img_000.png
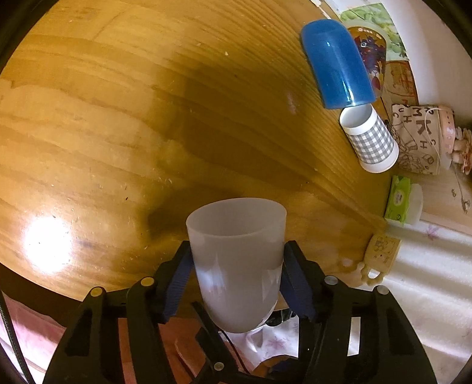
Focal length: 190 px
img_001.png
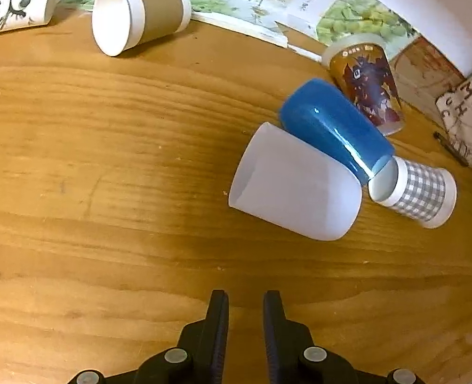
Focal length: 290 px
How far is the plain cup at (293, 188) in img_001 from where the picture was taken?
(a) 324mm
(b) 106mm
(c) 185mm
c
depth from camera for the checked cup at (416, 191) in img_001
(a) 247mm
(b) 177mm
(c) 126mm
a
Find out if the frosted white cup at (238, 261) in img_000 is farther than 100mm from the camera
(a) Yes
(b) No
b
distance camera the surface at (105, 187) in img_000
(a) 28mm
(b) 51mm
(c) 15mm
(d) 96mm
d
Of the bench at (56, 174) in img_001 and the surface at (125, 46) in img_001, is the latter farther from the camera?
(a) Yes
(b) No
a
